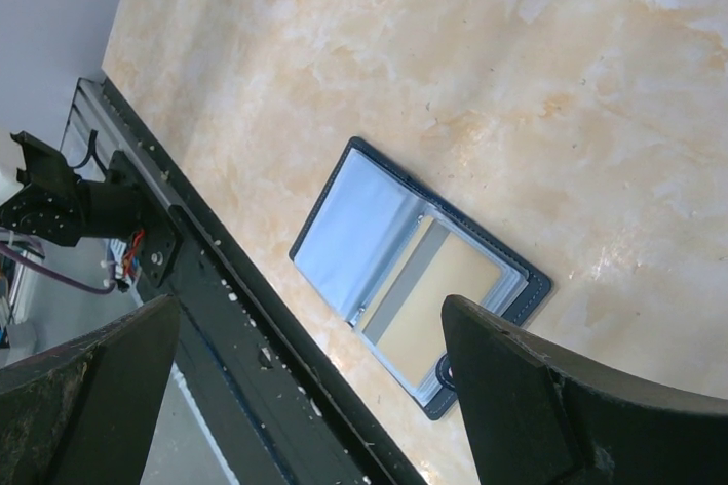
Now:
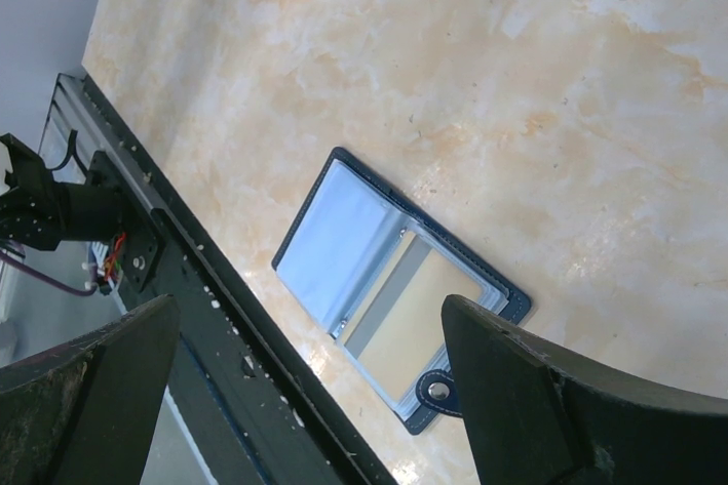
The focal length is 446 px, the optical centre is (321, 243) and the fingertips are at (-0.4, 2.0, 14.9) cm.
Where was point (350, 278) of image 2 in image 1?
[368, 265]
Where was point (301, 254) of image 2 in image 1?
[318, 244]
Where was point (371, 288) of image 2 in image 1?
[389, 274]
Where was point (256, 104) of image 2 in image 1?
[273, 98]
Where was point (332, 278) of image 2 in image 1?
[349, 266]
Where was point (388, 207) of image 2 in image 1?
[406, 193]
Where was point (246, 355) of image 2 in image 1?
[264, 346]
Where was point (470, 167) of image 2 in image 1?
[488, 151]
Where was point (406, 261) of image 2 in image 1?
[423, 246]
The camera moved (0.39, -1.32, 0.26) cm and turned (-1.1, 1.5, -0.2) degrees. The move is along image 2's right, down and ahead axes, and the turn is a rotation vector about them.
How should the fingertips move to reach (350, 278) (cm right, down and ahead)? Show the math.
Match in image 1: (368, 265)
Lens distortion: small
Without the rotation = (368, 265) rotated by (1.1, -1.5, 0.2) degrees = (356, 257)
Parallax in y = 257 - 278 = -21 px
Pixels from centre = 257 - 243 = 14 px
Depth = (focal length * move down - pixels from centre * move ahead) / parallax = (446 * (-1.32) - 14 * 0.26) / (-21) = (-588.72 - 3.64) / (-21) = -592.36 / (-21) = 28.2 cm
Right of the camera = (x - centre x) * depth / focal length = (350 - 321) * 28.2 / 446 = 1.8 cm
Down from the camera = (y - centre y) * depth / focal length = (278 - 243) * 28.2 / 446 = 2.2 cm
From the fingertips = (right, down, depth) - fingertips = (1.8, 2.2, 28.2) - (-0.4, 2.0, 14.9) = (2.2, 0.2, 13.3) cm
Would closing now pinch that exact spot? no
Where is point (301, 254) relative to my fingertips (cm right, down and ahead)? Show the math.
Match in image 1: (318, 244)
Lens distortion: small
Without the rotation = (318, 244) rotated by (1.1, -1.5, 0.2) degrees = (306, 235)
Parallax in y = 235 - 254 = -19 px
Pixels from centre = 235 - 243 = -8 px
Depth = (focal length * move down - pixels from centre * move ahead) / parallax = (446 * (-1.32) - (-8) * 0.26) / (-19) = (-588.72 - (-2.08)) / (-19) = -586.64 / (-19) = 30.9 cm
Right of the camera = (x - centre x) * depth / focal length = (301 - 321) * 30.9 / 446 = -1.4 cm
Down from the camera = (y - centre y) * depth / focal length = (254 - 243) * 30.9 / 446 = 0.8 cm
From the fingertips = (right, down, depth) - fingertips = (-1.4, 0.8, 30.9) - (-0.4, 2.0, 14.9) = (-1.0, -1.2, 16.0) cm
Would closing now pinch that exact spot? no
